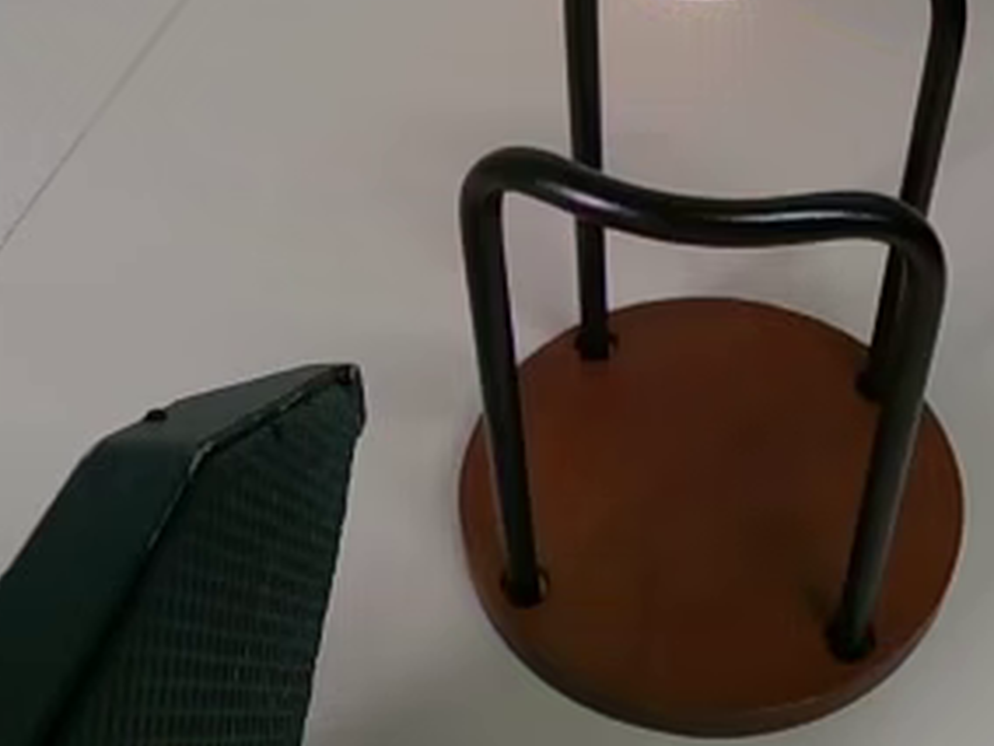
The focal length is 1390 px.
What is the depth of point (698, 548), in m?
0.267
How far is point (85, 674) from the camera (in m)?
0.062
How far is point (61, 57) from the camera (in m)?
0.398
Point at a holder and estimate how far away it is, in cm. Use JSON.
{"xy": [729, 478], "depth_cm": 27.8}
